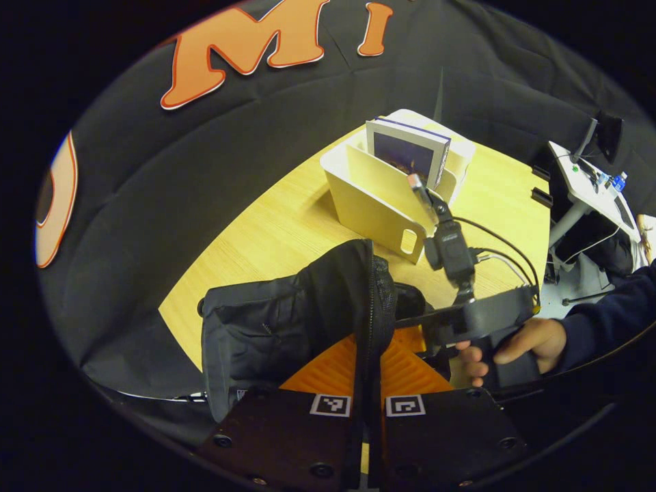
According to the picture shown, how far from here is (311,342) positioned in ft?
1.041

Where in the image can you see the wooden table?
(280,233)

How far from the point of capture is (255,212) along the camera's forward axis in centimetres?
59.2

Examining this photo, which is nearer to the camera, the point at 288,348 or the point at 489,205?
the point at 288,348

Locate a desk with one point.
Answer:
(585, 184)

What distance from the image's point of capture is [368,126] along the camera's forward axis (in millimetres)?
367

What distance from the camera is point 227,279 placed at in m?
0.498

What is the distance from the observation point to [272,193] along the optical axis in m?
0.618

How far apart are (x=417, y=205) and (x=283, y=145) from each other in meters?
0.405

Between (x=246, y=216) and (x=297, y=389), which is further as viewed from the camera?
(x=246, y=216)

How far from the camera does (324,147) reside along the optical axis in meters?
0.689

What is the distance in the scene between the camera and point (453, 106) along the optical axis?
669 millimetres

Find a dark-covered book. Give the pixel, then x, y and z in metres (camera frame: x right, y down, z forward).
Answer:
[408, 147], at (0.142, -0.212, 0.348)

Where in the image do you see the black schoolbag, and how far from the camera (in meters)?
[274, 318], 0.344 meters

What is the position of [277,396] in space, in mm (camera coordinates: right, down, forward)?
(-23, 67, 66)

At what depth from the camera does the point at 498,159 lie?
0.553 metres

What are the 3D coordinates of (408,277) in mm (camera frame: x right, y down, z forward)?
(164, 75, 422)

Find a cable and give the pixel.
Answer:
(502,250)

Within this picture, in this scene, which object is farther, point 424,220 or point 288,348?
point 424,220

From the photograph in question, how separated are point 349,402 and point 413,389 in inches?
1.20

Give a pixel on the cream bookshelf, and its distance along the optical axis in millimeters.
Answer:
[377, 202], 350 millimeters

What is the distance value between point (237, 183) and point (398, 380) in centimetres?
56.9

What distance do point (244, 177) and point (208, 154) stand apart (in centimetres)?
14.6
